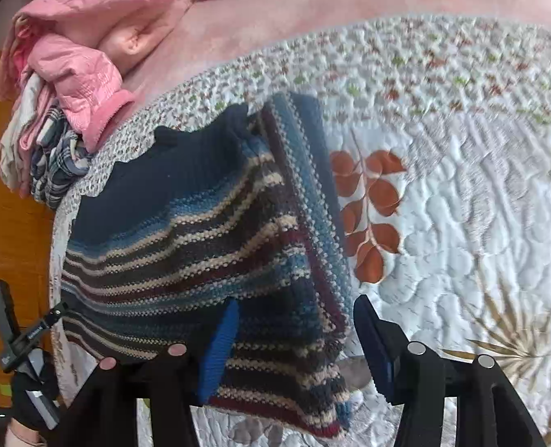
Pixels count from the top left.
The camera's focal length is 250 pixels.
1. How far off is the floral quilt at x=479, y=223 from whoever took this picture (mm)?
Approximately 122 mm.
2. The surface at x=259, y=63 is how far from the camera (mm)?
Approximately 260 mm.
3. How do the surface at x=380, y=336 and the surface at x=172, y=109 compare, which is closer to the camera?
The surface at x=380, y=336.
